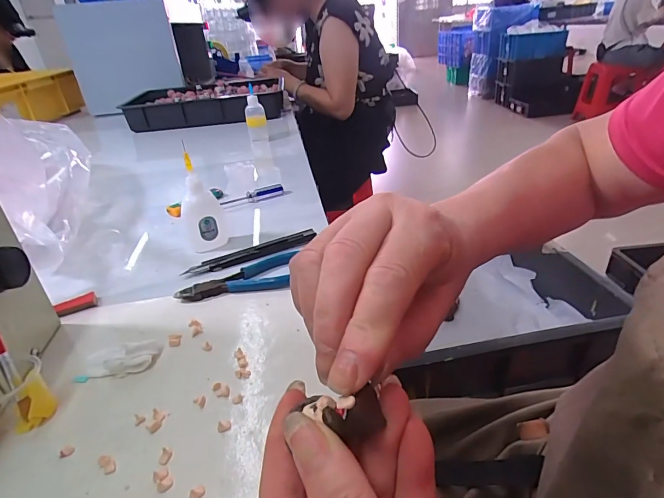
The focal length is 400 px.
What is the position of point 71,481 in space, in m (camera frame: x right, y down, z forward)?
(-0.142, 0.127, 0.217)

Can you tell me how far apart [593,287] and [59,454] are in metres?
0.81

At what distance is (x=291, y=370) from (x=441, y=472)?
178 millimetres

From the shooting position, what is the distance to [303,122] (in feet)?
4.30

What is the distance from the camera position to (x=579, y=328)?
54.8cm

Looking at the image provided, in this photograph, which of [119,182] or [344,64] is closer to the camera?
[119,182]

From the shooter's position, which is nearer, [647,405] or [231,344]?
[647,405]

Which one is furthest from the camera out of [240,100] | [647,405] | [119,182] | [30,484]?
[240,100]

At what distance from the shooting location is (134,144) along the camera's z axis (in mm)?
1086

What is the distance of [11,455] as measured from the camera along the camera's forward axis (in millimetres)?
233

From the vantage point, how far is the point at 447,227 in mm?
183

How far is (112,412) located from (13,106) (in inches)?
41.76

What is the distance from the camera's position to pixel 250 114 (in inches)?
30.92

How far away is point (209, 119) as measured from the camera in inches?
38.04

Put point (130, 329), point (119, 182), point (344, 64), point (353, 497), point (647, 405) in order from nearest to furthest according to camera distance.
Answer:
point (353, 497)
point (647, 405)
point (130, 329)
point (119, 182)
point (344, 64)

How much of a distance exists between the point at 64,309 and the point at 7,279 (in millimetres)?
96

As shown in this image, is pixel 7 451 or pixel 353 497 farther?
pixel 7 451

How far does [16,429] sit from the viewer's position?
24.6 centimetres

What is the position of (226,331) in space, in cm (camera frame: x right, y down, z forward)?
(-8.4, 6.5, 31.5)

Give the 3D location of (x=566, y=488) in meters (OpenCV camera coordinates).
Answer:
(0.131, 0.134, 0.222)

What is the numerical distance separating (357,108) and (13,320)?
118.6 centimetres

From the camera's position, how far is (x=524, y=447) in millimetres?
353

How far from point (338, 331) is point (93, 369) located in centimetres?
22.5
